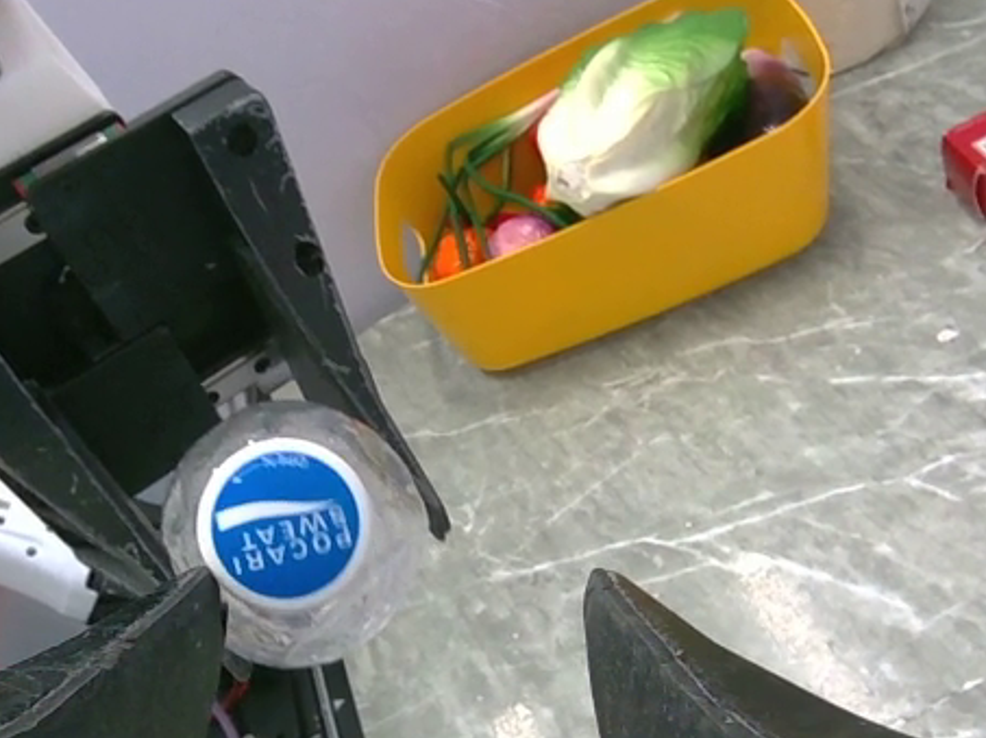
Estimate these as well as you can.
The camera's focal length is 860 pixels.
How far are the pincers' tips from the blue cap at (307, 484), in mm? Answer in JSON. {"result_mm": 34}
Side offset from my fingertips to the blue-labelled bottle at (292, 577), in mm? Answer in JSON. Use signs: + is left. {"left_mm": 22}
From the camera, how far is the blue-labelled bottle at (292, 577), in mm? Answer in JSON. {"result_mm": 165}
